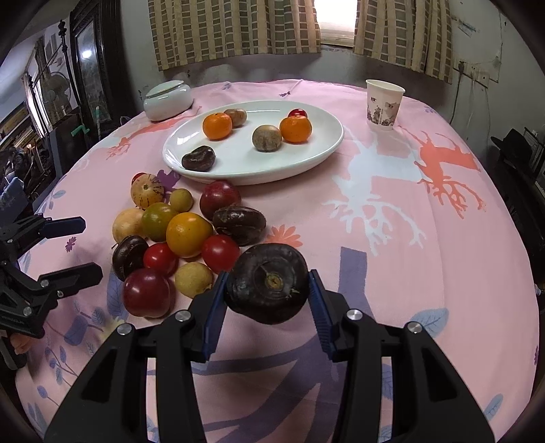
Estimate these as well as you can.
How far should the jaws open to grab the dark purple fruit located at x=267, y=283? around 4.2 cm
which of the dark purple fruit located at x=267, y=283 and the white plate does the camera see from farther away the white plate
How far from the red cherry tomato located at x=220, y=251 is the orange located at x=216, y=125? around 21.9 cm
